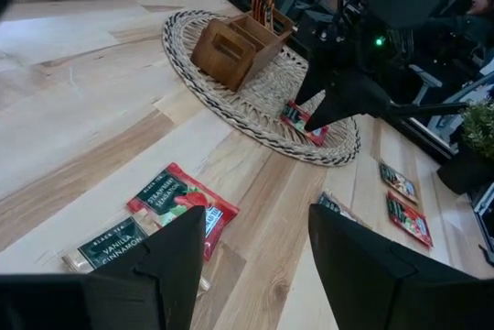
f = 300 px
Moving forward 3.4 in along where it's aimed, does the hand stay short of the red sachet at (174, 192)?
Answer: Yes
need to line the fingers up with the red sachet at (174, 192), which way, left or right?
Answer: From the hand's current position, the red sachet at (174, 192) is to the left.
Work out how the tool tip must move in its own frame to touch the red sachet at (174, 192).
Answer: The fingertips will meet the red sachet at (174, 192) after a gripper-frame move of 2.4 in left, 2.1 in down and 5.4 in forward.
